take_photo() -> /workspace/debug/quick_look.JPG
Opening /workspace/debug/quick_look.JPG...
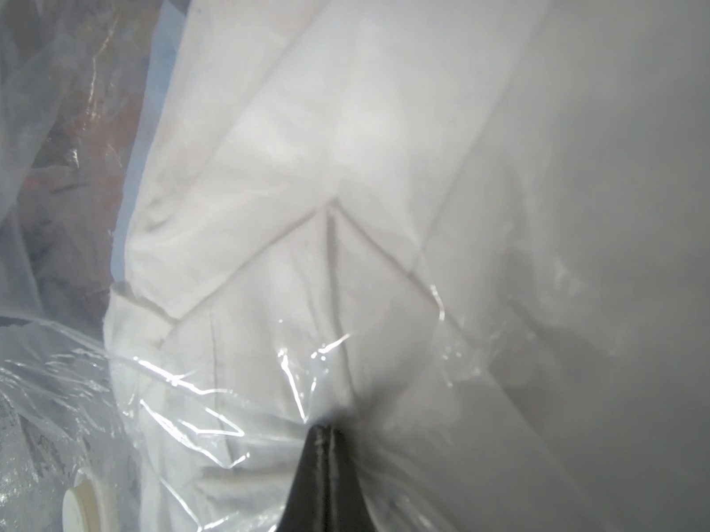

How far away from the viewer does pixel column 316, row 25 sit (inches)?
About 2.8 inches from the camera.

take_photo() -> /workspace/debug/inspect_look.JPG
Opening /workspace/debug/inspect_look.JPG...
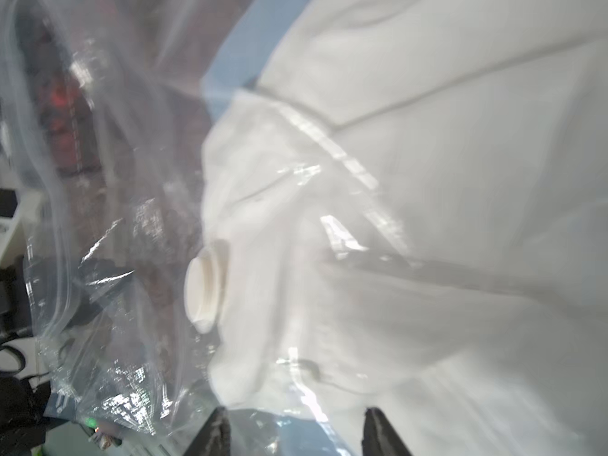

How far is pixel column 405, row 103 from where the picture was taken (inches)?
4.5 inches, roughly.

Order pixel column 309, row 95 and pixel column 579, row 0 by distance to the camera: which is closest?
Pixel column 579, row 0.

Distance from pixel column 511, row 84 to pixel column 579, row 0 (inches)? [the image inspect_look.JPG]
Close to 0.9 inches.

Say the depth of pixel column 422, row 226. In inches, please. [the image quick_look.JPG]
About 2.8 inches from the camera.

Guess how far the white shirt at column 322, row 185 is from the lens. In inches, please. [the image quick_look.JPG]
3.0 inches from the camera.

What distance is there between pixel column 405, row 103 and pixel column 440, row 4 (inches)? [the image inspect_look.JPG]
Roughly 1.1 inches.

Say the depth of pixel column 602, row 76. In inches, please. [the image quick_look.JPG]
Pixel column 602, row 76 sits about 2.5 inches away.

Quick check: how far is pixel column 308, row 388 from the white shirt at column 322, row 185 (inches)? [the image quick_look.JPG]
2.4 inches or so.

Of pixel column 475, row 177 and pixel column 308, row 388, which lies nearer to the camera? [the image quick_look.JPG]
Pixel column 475, row 177, it seems.

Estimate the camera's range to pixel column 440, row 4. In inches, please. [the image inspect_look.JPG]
Maybe 4.2 inches.

